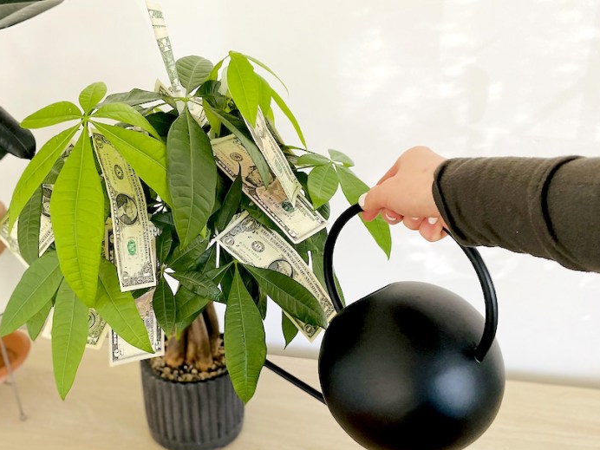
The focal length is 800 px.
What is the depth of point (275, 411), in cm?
96.4
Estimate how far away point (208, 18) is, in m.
0.96
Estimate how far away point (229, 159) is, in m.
0.74
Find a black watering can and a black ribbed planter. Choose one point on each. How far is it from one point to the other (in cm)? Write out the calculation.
Black watering can: pixel (410, 365), depth ≈ 65.2 cm
Black ribbed planter: pixel (192, 412), depth ≈ 88.0 cm
Difference across the image ≈ 20.0 cm
Depth difference = 88.0 - 65.2 = 22.8 cm
Total distance = sqrt(difference across the image^2 + depth difference^2) = sqrt(20.0^2 + 22.8^2) = 30.3 cm
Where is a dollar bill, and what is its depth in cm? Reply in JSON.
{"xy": [127, 218], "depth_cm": 72.3}
